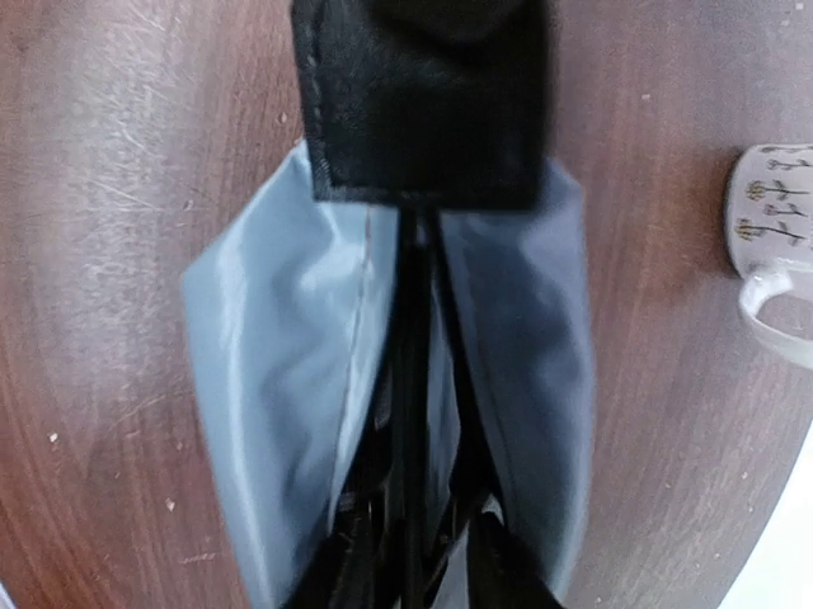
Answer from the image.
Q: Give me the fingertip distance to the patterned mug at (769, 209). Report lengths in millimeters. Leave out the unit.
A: 217
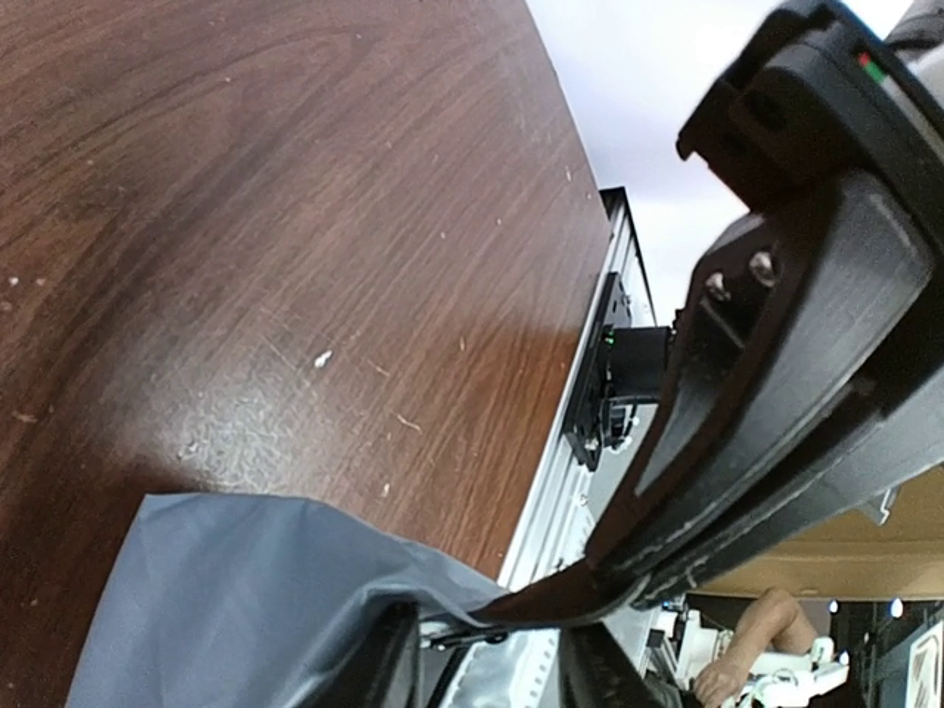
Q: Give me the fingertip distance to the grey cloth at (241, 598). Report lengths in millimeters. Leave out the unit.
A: 56
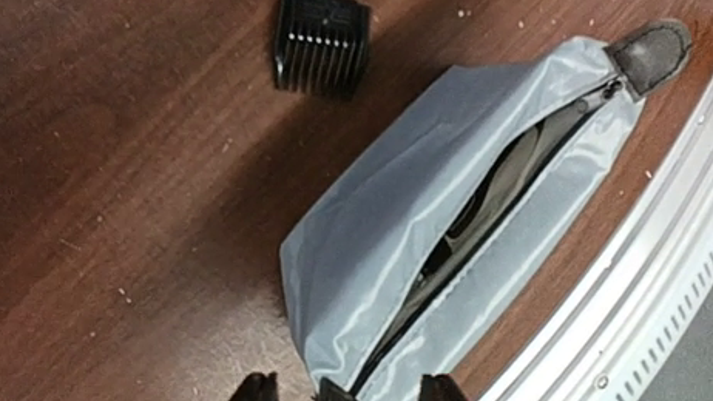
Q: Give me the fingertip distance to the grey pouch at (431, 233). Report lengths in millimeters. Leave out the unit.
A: 102
